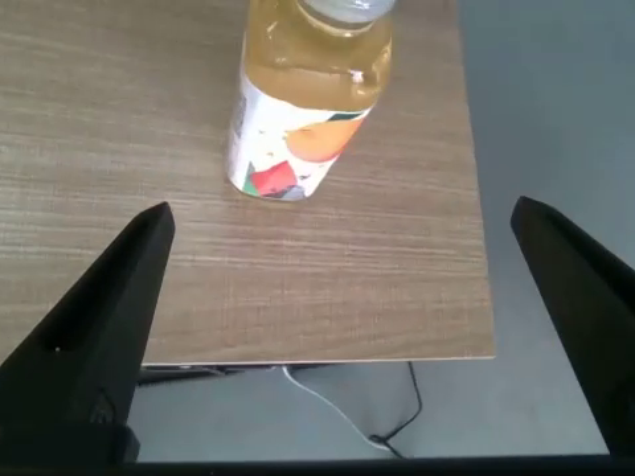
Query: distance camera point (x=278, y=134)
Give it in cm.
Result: Somewhere near 20.4 cm.
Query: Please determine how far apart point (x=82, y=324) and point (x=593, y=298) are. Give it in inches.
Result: roughly 3.9 in
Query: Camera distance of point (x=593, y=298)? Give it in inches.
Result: Roughly 3.5 in.
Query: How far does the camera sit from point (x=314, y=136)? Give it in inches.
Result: About 8.0 in.
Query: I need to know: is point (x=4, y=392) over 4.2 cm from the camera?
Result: yes
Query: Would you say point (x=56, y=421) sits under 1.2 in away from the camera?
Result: no
